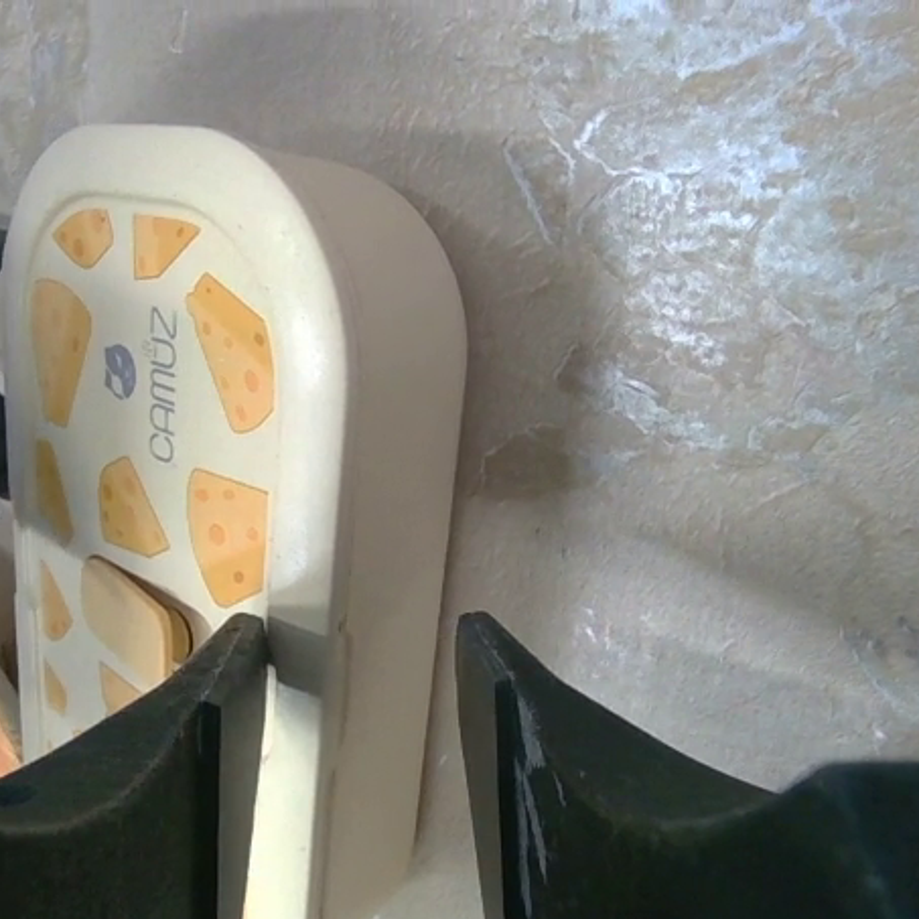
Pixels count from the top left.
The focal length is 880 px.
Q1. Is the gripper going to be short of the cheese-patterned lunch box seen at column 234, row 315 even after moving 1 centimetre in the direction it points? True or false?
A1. true

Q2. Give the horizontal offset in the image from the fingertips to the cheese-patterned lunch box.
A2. 2.0 centimetres to the left

